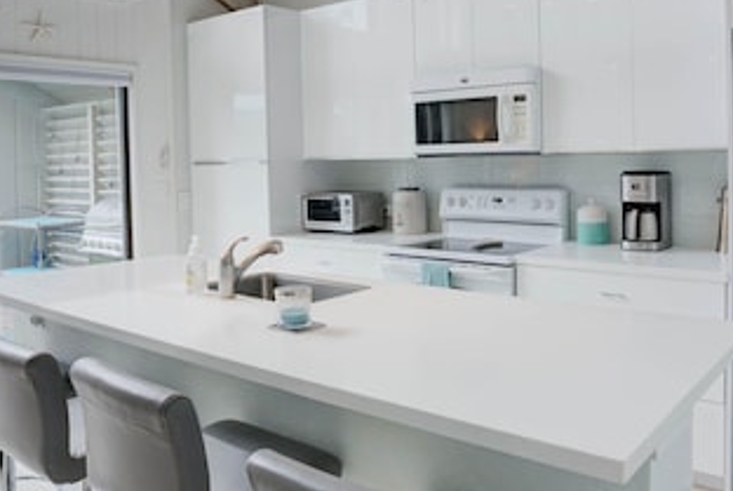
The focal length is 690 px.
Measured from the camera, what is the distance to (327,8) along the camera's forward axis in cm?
408

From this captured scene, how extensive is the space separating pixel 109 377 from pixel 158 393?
16cm

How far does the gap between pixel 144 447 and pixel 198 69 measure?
353 cm

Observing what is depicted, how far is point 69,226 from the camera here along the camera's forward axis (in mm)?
4362

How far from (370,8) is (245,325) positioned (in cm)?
254

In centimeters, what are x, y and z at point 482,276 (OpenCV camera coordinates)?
(54, 13, 321)

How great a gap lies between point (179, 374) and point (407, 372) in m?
1.04

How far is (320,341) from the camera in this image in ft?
5.54

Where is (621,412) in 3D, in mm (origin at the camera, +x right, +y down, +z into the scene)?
(428, 273, 1178)

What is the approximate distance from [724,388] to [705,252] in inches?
28.3

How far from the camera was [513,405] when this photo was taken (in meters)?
1.22

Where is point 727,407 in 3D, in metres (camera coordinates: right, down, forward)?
(1.37, 0.60, 2.65)

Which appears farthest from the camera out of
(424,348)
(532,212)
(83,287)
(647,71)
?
(532,212)

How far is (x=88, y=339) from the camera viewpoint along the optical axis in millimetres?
2573

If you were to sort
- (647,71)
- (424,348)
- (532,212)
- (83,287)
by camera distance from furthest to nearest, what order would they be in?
1. (532,212)
2. (647,71)
3. (83,287)
4. (424,348)

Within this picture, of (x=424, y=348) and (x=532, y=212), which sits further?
(x=532, y=212)

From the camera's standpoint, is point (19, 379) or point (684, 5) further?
point (684, 5)

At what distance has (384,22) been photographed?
3.81 m

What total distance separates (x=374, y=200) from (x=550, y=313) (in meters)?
2.47

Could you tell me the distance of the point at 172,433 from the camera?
4.49 feet

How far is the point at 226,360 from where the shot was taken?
1587 millimetres

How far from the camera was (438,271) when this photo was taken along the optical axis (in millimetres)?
3334

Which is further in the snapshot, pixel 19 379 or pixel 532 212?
pixel 532 212
